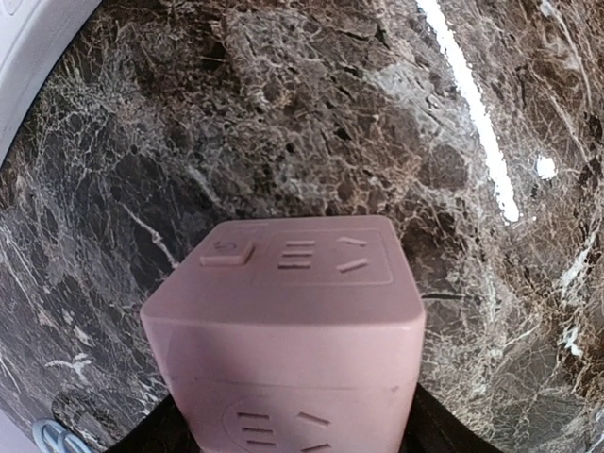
If this photo were mirrored horizontally, which would appear on the right, the white power strip or the pink socket cube at pixel x=284, y=329? the white power strip
Working up from the photo's lower edge, would the pink socket cube at pixel x=284, y=329 be met sooner than the white power strip? yes
If the photo were flipped upside down, which of the white power strip or the pink socket cube at pixel x=284, y=329 would end up nearer the top edge? the pink socket cube
Suppose the image is mirrored across its vertical midline. Is the white power strip then right or left of centre? right
